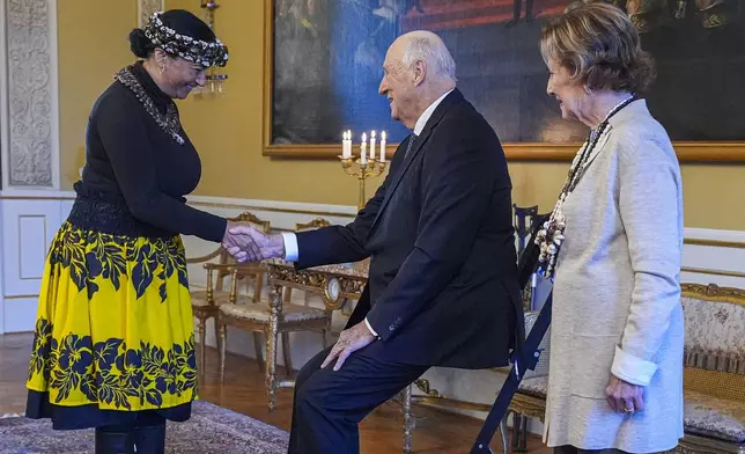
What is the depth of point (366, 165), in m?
4.230
